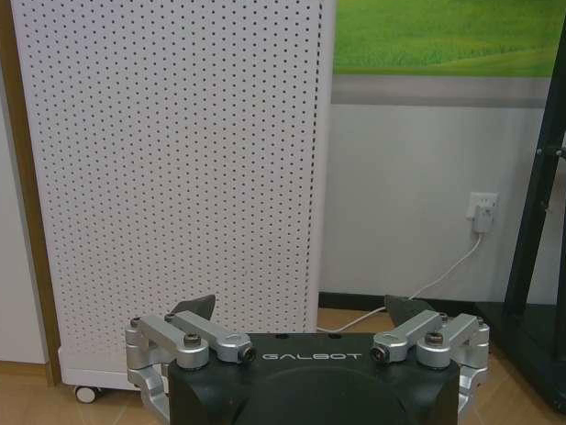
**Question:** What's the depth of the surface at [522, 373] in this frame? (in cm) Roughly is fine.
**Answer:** 96

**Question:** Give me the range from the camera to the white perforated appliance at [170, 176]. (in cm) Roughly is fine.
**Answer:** 66

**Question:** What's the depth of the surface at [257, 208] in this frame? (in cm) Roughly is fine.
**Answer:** 66

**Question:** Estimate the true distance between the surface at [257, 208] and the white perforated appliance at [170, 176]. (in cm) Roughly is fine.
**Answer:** 17

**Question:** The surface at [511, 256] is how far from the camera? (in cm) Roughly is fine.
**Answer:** 118

